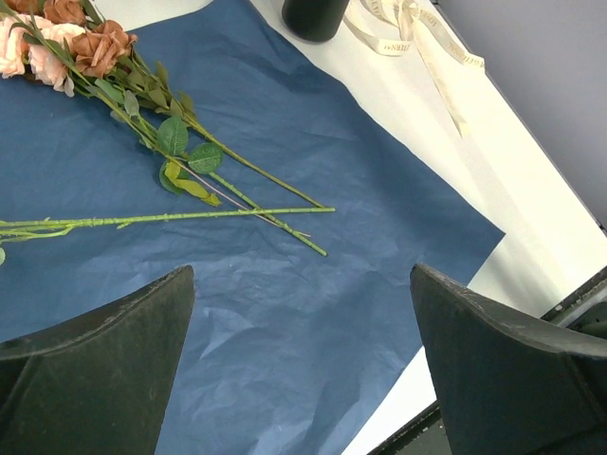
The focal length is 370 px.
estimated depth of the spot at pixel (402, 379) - 0.42 m.
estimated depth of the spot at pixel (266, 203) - 0.45 m.
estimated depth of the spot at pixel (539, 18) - 0.72 m.
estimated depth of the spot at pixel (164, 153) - 0.40 m.
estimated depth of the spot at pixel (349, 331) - 0.42 m.
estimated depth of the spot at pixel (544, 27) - 0.72 m.
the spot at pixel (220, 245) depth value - 0.41 m.
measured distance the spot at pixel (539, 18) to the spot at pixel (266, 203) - 0.69 m.
